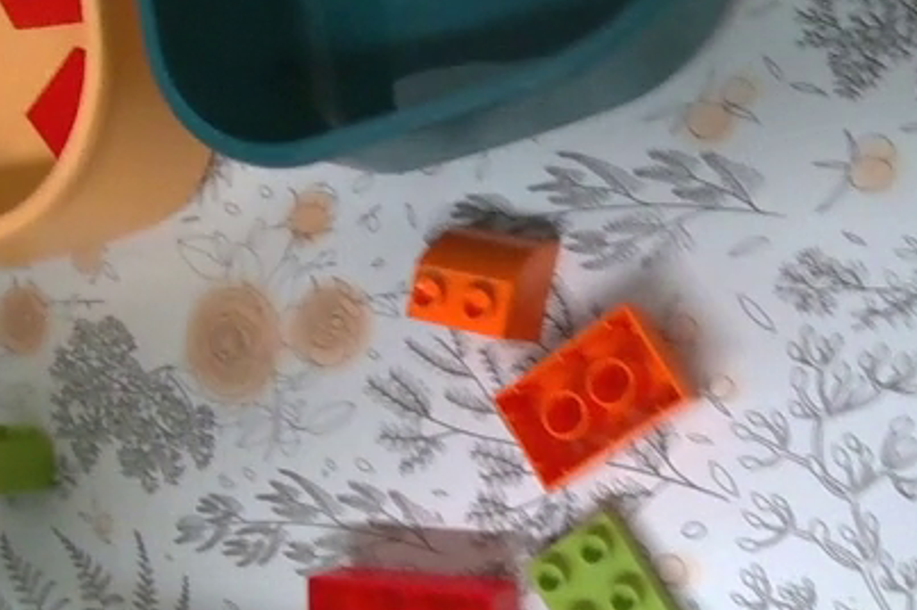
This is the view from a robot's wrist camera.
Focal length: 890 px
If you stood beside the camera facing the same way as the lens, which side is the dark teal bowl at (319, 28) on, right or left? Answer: left
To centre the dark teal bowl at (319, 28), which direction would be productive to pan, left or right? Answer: left
